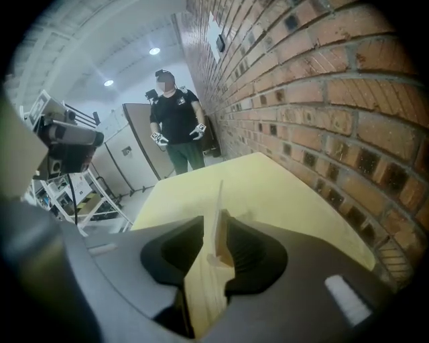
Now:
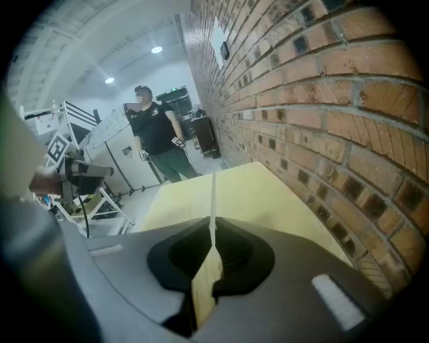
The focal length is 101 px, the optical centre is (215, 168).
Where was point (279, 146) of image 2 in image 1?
[280, 130]
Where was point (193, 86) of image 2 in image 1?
[192, 87]
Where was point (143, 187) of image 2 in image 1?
[144, 187]
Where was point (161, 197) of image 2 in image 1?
[157, 191]
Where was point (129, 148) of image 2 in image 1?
[129, 148]
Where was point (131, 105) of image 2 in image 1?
[130, 105]
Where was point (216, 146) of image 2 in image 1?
[216, 144]
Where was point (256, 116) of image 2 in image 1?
[255, 104]
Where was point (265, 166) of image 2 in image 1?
[267, 156]
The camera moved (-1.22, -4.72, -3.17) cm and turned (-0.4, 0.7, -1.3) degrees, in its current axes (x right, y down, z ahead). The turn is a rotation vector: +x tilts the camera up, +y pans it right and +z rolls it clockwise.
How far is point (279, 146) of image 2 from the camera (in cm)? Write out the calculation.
Same point in image 1: (280, 130)
Lens distortion: too large to triangulate
Estimated depth ≈ 35.1 cm
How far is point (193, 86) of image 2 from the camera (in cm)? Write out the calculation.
Same point in image 1: (192, 87)
Lens distortion: too large to triangulate
Estimated depth ≈ 419.8 cm
